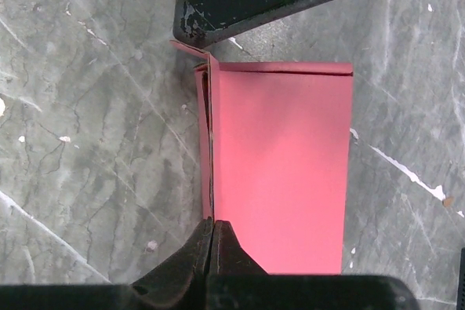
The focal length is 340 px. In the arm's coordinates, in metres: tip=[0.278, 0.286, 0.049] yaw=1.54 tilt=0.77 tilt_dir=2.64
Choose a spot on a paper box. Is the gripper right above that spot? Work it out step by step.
Paper box: at (283, 173)
Where the gripper would land: (187, 206)
Offset right in the picture ≈ 0.040 m
Offset up in the picture ≈ 0.020 m
Picture right, in the arm's axes = (cos(yaw), sin(yaw)) = (cos(1.54), sin(1.54)) = (0.031, 1.000)
Picture up, in the arm's axes = (-sin(yaw), cos(yaw)) = (-1.000, 0.031)
Move = offset right × picture right + offset up × picture up = 0.040 × (0.031, 1.000) + 0.020 × (-1.000, 0.031) = (-0.019, 0.041) m
Target = tip + move = (0.278, 0.286) + (-0.019, 0.041) = (0.259, 0.327) m
Length of the move = √((-0.019)² + 0.041²) = 0.045 m
Lined up (within 0.02 m)? 0.045 ≥ 0.02, so no
